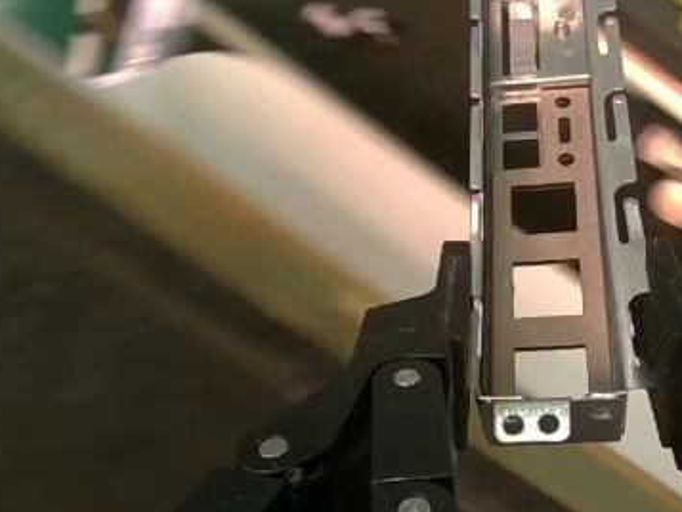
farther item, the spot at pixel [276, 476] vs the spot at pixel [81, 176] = The spot at pixel [81, 176].
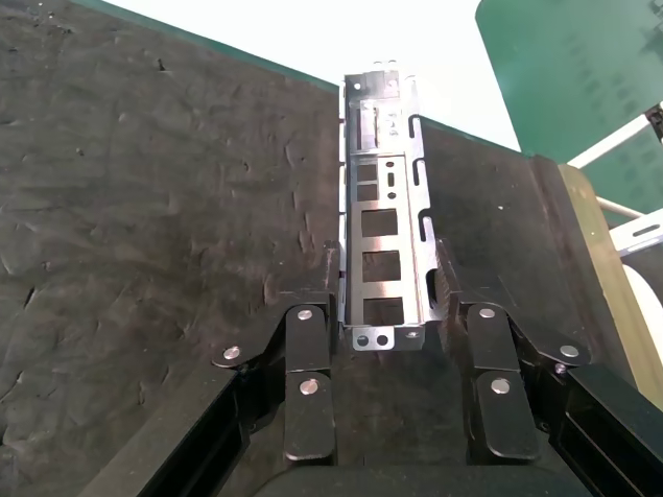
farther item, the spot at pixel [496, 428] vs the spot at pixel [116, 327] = The spot at pixel [116, 327].
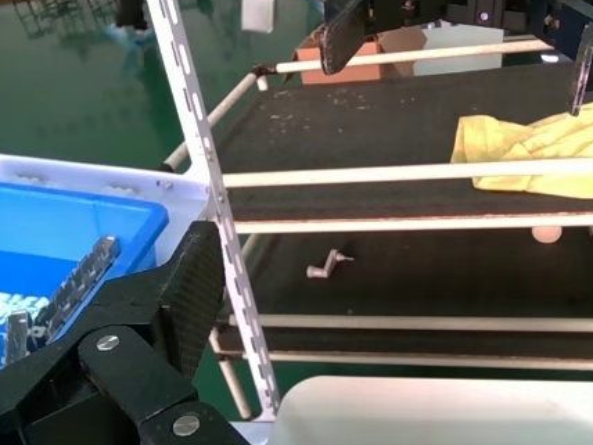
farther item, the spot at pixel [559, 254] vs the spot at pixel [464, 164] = The spot at pixel [559, 254].
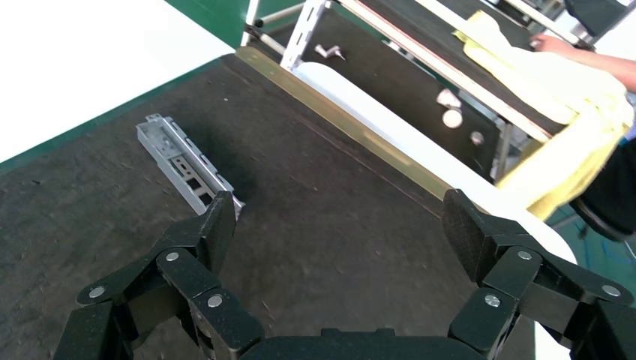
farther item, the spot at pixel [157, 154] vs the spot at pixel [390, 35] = The spot at pixel [390, 35].
